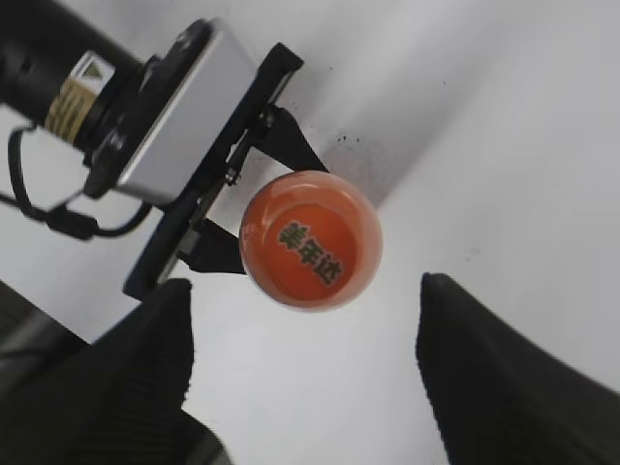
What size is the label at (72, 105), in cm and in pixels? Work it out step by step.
True size ≈ 4.5 cm
Endpoints: (56, 134), (100, 58)
Apparent size = √((100 - 56)² + (134 - 58)²) = 88 px
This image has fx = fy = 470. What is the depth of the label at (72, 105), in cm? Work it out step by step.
Depth = focal length · true size / apparent size = 470 · 4.5 / 88 = 24.0 cm
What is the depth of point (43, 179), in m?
0.397
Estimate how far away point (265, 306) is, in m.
0.397
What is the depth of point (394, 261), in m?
0.390
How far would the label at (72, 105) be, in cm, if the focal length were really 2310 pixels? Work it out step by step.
Depth = focal length · true size / apparent size = 2310 · 4.5 / 88 = 118.1 cm
